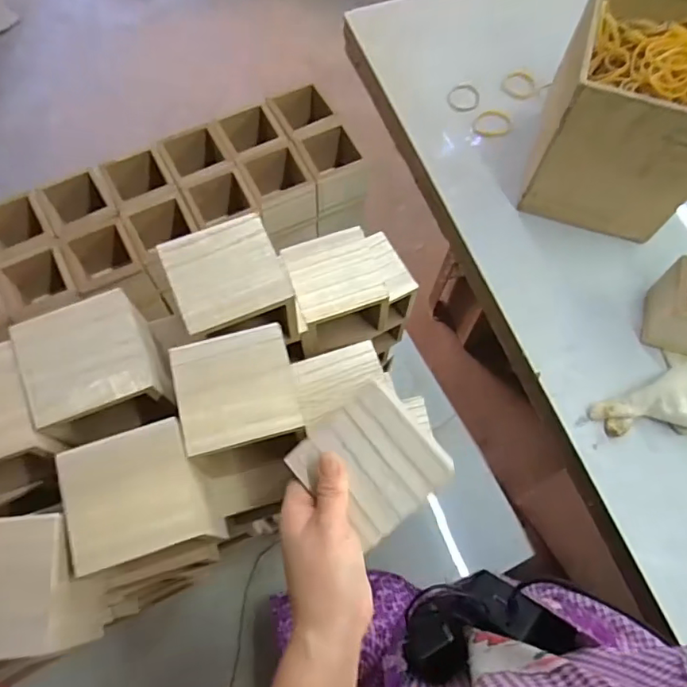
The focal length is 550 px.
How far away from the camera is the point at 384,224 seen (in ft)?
6.181

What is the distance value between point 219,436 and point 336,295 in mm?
209

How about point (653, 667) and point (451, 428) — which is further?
point (451, 428)

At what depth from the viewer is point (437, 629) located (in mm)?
595

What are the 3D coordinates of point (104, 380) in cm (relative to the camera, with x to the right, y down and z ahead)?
(-18.2, 2.8, 42.3)

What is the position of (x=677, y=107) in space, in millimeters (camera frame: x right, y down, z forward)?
(384, -270, 645)

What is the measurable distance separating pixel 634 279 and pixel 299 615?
2.450 ft

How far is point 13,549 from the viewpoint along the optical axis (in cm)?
36.9

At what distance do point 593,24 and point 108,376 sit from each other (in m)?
0.701

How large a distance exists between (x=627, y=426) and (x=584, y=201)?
0.339m

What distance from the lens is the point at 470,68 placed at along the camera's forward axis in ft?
3.326

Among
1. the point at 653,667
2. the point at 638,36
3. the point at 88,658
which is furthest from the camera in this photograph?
the point at 88,658

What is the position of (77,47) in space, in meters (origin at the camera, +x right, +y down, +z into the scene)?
(-0.952, -1.056, 2.071)

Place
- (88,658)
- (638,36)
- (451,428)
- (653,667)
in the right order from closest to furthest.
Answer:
1. (653,667)
2. (638,36)
3. (88,658)
4. (451,428)

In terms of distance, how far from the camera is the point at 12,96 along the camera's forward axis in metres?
1.978

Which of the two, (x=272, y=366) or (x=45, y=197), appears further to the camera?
(x=45, y=197)

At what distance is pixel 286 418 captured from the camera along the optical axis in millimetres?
411

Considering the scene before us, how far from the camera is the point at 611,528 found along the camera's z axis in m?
0.708

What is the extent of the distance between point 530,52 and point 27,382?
3.087 ft

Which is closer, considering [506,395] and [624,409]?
[624,409]

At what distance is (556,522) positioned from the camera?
50.93 inches

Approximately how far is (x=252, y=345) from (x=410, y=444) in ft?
0.479

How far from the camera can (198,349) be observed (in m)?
0.436
